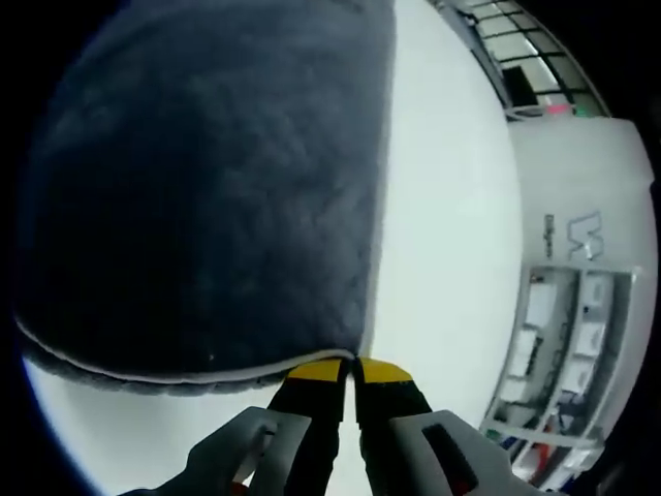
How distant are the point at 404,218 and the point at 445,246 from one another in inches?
2.49

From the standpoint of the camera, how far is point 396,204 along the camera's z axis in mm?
131

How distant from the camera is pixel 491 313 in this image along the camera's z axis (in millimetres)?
310

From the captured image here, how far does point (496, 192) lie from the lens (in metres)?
0.312

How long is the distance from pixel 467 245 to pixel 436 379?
0.481 feet

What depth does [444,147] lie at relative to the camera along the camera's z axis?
177mm

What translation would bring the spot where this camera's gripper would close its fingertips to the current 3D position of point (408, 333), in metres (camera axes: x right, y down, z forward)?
(0.034, -0.002, 0.019)

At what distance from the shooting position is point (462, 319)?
0.700 ft

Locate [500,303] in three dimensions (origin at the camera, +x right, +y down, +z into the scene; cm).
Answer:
(31.8, 9.2, 35.9)

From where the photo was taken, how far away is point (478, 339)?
27.2 centimetres

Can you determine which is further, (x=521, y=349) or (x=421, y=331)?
(x=521, y=349)

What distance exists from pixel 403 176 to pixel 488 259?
22.4 cm

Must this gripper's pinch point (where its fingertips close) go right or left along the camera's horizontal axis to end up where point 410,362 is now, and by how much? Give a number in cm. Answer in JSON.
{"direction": "right", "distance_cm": 4.0}

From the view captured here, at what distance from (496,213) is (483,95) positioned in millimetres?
389

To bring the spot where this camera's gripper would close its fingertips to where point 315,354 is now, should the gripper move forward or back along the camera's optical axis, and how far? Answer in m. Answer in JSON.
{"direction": "back", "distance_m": 0.027}

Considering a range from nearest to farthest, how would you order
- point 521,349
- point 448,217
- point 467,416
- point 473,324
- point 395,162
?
point 395,162 → point 448,217 → point 473,324 → point 467,416 → point 521,349

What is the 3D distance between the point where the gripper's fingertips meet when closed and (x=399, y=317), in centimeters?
3.1

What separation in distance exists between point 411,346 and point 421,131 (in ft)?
0.565

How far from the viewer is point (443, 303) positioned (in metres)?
0.178

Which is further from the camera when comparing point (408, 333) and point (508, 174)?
point (508, 174)

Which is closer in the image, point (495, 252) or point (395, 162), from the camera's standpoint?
point (395, 162)

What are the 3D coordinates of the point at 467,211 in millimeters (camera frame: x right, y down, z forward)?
(134, -52, 209)

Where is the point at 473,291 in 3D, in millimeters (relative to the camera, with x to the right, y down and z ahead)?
(156, 41, 231)

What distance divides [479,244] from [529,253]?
7.535ft

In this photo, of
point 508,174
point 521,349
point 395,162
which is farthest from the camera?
point 521,349

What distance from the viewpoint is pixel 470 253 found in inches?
8.53

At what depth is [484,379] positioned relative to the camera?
37.9 centimetres
